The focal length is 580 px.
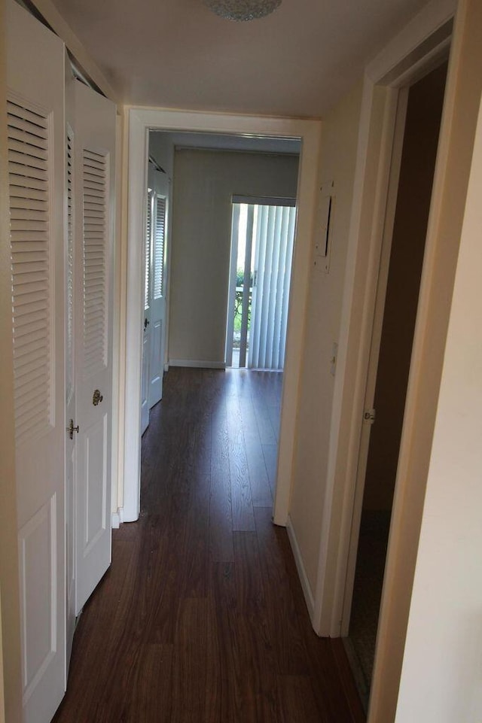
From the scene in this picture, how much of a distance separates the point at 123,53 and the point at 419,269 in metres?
1.93

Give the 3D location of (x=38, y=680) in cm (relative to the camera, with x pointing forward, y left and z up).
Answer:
(176, 61, -96)

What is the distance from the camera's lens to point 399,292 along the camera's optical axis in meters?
3.28

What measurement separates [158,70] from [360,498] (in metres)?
1.86

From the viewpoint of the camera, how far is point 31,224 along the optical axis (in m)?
1.57

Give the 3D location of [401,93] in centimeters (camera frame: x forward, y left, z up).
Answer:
(204, -56, 94)

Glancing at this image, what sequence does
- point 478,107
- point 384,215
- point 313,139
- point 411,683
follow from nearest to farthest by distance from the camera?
point 478,107 → point 411,683 → point 384,215 → point 313,139

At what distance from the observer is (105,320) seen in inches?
98.9

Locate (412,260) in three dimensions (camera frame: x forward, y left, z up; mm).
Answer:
(3248, -953, 561)

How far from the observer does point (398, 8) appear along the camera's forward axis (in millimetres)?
1582

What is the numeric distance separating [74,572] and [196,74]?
2031 mm

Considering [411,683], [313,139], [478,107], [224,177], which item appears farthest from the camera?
[224,177]

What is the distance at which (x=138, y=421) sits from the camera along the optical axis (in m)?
3.21

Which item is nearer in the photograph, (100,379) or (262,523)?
(100,379)

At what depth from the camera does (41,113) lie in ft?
5.10

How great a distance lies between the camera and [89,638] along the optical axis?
235cm

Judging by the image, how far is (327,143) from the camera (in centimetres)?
280

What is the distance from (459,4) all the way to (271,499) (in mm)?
2939

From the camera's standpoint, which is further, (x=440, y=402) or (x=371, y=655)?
(x=371, y=655)

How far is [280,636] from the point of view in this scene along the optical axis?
243 centimetres

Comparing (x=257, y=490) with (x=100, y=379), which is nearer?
(x=100, y=379)

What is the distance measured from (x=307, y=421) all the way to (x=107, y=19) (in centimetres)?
193

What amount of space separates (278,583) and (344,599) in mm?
473
